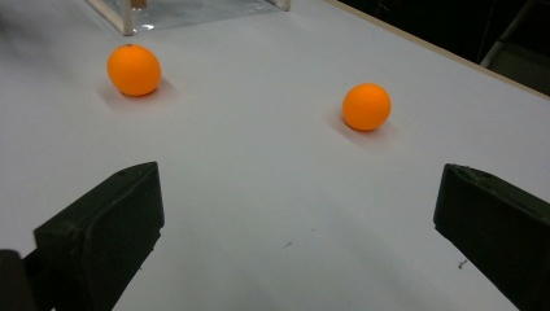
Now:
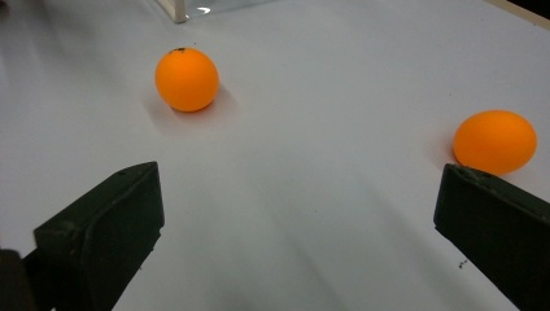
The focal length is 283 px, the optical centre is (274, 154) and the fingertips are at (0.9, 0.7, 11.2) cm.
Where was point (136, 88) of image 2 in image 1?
[89, 80]
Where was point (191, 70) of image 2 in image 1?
[138, 61]
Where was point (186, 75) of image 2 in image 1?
[134, 63]
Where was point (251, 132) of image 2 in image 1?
[189, 110]
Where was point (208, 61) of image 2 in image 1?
[152, 56]
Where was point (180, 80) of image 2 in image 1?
[129, 67]
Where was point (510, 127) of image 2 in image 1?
[373, 93]
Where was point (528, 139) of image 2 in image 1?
[385, 100]
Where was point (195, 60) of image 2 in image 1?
[141, 53]
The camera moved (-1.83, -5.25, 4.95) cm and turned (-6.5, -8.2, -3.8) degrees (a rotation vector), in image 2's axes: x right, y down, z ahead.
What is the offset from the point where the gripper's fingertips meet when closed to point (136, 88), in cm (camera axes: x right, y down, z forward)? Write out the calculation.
In image 1: (89, 80)
Lens distortion: small
With the camera's turn undone = (89, 80) rotated by (6.5, 8.2, 3.8) degrees = (143, 41)
Shift in y = 41 - 88 = -47 px
Pixels from centre = 41 - 154 = -113 px
Depth = (focal length × move down - pixels from centre × move ahead) / shift = (283 × (-5.25) - (-113) × 4.95) / (-47) = (-1485.75 - (-559.35)) / (-47) = -926.4 / (-47) = 19.7 cm
Right of the camera = (x - centre x) × depth / focal length = (136 - 274) × 19.7 / 283 = -9.6 cm
Down from the camera = (y - centre y) × depth / focal length = (88 - 154) × 19.7 / 283 = -4.6 cm
Offset = (right, down, depth) - fingertips = (-9.6, -4.6, 19.7) - (0.9, 0.7, 11.2) = (-10.5, -5.3, 8.5) cm
If I closed now, would that point be between the fingertips? no
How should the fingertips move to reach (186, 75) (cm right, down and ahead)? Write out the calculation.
In image 1: (134, 63)
Lens distortion: small
With the camera's turn undone = (134, 63) rotated by (6.5, 8.2, 3.8) degrees = (184, 25)
Shift in y = 25 - 75 = -50 px
Pixels from centre = 25 - 154 = -129 px
Depth = (focal length × move down - pixels from centre × move ahead) / shift = (283 × (-5.25) - (-129) × 4.95) / (-50) = (-1485.75 - (-638.55)) / (-50) = -847.2 / (-50) = 16.9 cm
Right of the camera = (x - centre x) × depth / focal length = (186 - 274) × 16.9 / 283 = -5.3 cm
Down from the camera = (y - centre y) × depth / focal length = (75 - 154) × 16.9 / 283 = -4.7 cm
Offset = (right, down, depth) - fingertips = (-5.3, -4.7, 16.9) - (0.9, 0.7, 11.2) = (-6.2, -5.4, 5.7) cm
If I closed now, would that point be between the fingertips? no
